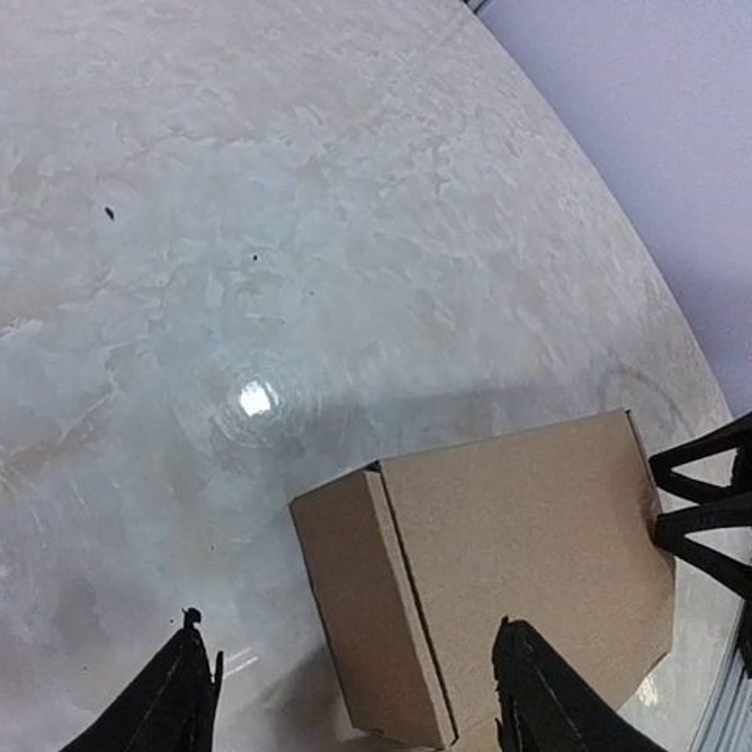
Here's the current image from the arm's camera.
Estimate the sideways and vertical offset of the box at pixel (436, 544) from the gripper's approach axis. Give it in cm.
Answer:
right 2.7 centimetres, down 3.1 centimetres
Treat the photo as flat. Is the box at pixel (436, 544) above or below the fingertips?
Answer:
above
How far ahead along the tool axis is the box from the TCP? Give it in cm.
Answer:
6.2 centimetres
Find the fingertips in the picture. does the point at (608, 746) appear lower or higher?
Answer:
lower
